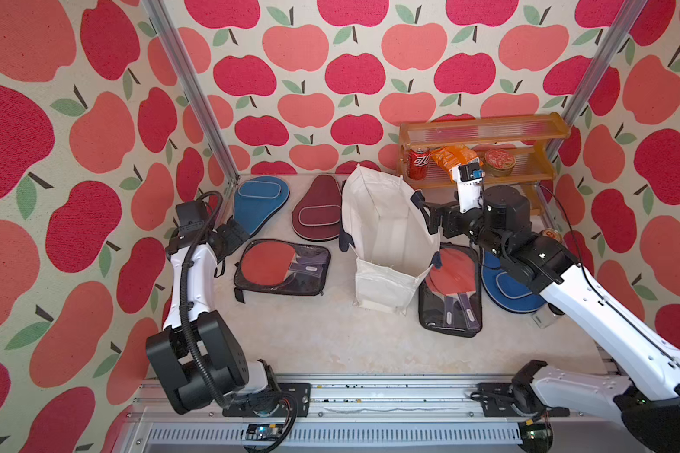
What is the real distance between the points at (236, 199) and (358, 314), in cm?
58.4
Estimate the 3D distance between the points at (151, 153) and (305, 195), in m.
0.47
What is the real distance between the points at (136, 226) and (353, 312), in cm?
58.7
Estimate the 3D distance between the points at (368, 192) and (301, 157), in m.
0.37
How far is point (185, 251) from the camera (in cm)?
55.6
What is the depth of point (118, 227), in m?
0.69
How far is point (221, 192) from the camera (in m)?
1.22
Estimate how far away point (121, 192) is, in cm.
70.0
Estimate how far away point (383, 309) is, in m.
0.89
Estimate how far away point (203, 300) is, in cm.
46.4
